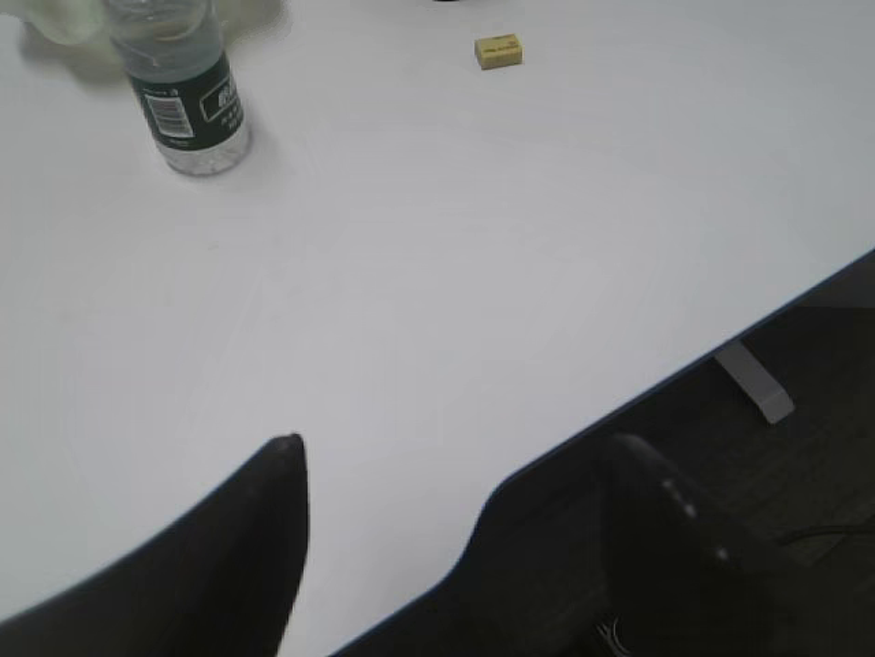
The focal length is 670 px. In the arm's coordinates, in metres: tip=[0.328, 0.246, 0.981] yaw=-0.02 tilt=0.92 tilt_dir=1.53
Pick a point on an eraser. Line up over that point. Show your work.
Eraser: pixel (498, 51)
Going straight down, the gripper lands at: (427, 632)
Offset right in the image: about 0.043 m
Offset up in the image: about 0.384 m
Image right, in the arm's axes = (cos(yaw), sin(yaw)) = (cos(-0.02), sin(-0.02)) = (1.000, -0.020)
Image up, in the arm's axes = (-sin(yaw), cos(yaw)) = (0.020, 1.000)
Move = offset right * image right + offset up * image up = 0.043 * (1.000, -0.020) + 0.384 * (0.020, 1.000) = (0.051, 0.383) m
Target = tip + move = (0.328, 0.246) + (0.051, 0.383) = (0.379, 0.629) m
Length of the move = sqrt(0.051^2 + 0.383^2) = 0.386 m
Lined up before the move (within 0.02 m)? 0.386 >= 0.02, so no
